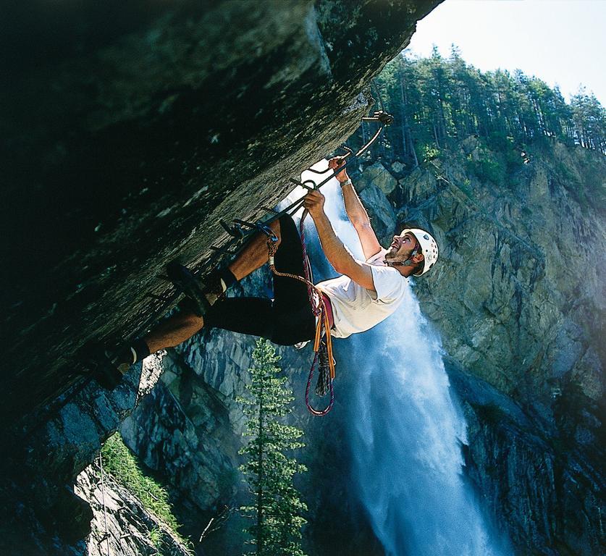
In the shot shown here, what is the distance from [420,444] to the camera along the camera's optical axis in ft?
84.3

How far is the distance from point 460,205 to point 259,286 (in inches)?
619

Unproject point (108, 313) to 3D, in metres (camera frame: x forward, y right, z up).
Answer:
(4.18, -1.52, -0.27)

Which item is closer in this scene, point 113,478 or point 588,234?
point 113,478

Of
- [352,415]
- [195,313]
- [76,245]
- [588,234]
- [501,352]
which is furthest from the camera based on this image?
[588,234]

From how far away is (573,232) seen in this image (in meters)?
41.7

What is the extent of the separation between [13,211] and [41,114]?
0.46 metres

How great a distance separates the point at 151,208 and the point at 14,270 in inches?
30.8

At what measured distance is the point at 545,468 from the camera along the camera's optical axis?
27.8 metres

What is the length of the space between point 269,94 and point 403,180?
33146 millimetres

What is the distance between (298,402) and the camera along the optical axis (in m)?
24.3

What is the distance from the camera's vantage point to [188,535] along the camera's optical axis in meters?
17.9

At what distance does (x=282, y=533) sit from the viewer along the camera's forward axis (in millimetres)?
15734

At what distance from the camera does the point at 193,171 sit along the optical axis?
9.86 feet

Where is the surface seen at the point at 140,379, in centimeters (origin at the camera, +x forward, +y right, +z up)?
(868, -263, -165)

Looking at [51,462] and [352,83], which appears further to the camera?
[51,462]

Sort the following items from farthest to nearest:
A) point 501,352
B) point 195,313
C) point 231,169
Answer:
point 501,352
point 195,313
point 231,169

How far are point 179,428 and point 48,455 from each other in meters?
15.6

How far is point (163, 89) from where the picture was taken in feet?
7.63

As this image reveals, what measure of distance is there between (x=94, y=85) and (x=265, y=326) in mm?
2929

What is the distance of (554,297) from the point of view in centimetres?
3666

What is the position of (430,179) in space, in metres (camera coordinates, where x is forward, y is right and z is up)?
(34.41, 8.19, 6.36)

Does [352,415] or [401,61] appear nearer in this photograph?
[352,415]
